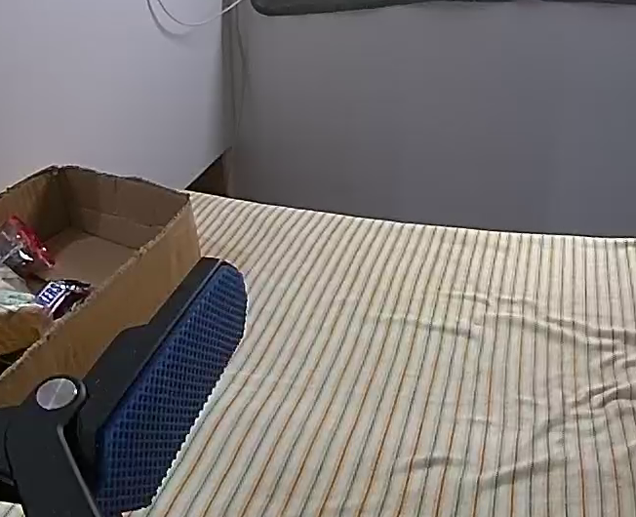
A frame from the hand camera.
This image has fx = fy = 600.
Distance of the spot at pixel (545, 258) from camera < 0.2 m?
No
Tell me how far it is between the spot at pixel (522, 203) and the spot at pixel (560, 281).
0.52 m
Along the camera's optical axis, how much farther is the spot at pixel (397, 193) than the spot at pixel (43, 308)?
0.61 m
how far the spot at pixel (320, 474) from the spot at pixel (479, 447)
0.09 m
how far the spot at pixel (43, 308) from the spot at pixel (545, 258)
0.38 m
